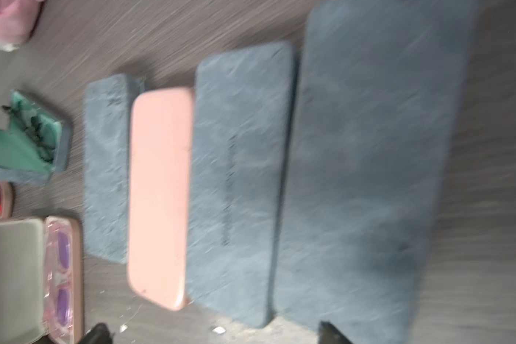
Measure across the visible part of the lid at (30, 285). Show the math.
Physical span ≈ 17.4 cm
Edges: (28, 217), (32, 342)
Span in pixels = √((32 − 28)² + (342 − 217)²) = 125 px
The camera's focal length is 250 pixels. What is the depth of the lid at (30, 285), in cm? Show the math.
Distance = focal length × physical span ÷ span in pixels = 250 × 17.4 ÷ 125 = 34.8 cm
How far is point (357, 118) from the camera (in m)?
0.119
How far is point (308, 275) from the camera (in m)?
0.136
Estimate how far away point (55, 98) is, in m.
0.361
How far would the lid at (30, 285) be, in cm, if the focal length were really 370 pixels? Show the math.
Distance = focal length × physical span ÷ span in pixels = 370 × 17.4 ÷ 125 = 51.5 cm
